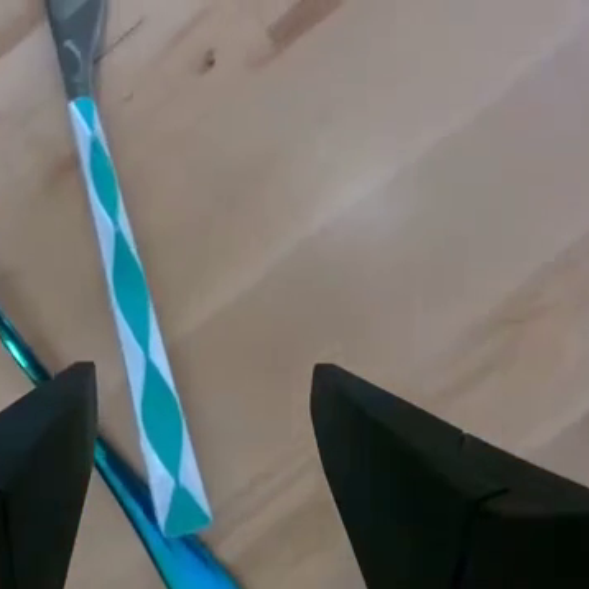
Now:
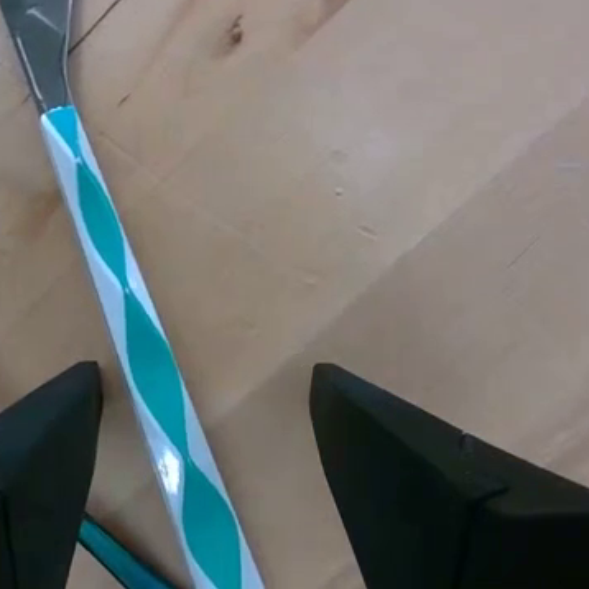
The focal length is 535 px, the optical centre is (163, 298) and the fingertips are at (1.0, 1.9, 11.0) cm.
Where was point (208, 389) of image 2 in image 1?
[173, 312]
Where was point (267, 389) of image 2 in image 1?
[217, 318]
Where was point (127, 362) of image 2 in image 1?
[112, 286]
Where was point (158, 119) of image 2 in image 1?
[150, 112]
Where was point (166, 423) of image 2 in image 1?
[139, 330]
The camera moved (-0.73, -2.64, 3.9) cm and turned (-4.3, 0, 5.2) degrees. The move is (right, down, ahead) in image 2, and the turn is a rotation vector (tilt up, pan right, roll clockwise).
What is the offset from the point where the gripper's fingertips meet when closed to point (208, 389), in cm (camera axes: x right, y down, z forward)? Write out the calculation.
Same point in image 1: (173, 312)
Lens distortion: small
With the camera's turn undone = (173, 312) rotated by (4.3, 0, -5.2) degrees = (172, 271)
Parallax in y = 271 − 389 = -118 px
Pixels from centre = 271 − 298 = -27 px
Depth = (focal length × move down − pixels from centre × move ahead) / parallax = (535 × (-2.64) − (-27) × 3.9) / (-118) = (-1412.4 − (-105.3)) / (-118) = -1307.1 / (-118) = 11.1 cm
Right of the camera = (x − centre x) × depth / focal length = (208 − 163) × 11.1 / 535 = 0.9 cm
Down from the camera = (y − centre y) × depth / focal length = (389 − 298) × 11.1 / 535 = 1.9 cm
From the fingertips = (right, down, depth) − fingertips = (0.9, 1.9, 11.1) − (1.0, 1.9, 11.0) = (-0.1, 0.0, 0.1) cm
If I closed now, would that point be between the fingertips? yes
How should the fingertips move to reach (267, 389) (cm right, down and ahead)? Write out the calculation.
Same point in image 1: (217, 318)
Lens distortion: small
With the camera's turn undone = (217, 318) rotated by (4.3, 0, -5.2) degrees = (217, 273)
Parallax in y = 273 − 389 = -116 px
Pixels from centre = 273 − 298 = -25 px
Depth = (focal length × move down − pixels from centre × move ahead) / parallax = (535 × (-2.64) − (-25) × 3.9) / (-116) = (-1412.4 − (-97.5)) / (-116) = -1314.9 / (-116) = 11.3 cm
Right of the camera = (x − centre x) × depth / focal length = (267 − 163) × 11.3 / 535 = 2.2 cm
Down from the camera = (y − centre y) × depth / focal length = (389 − 298) × 11.3 / 535 = 1.9 cm
From the fingertips = (right, down, depth) − fingertips = (2.2, 1.9, 11.3) − (1.0, 1.9, 11.0) = (1.2, 0.0, 0.3) cm
If I closed now, would that point be between the fingertips? yes
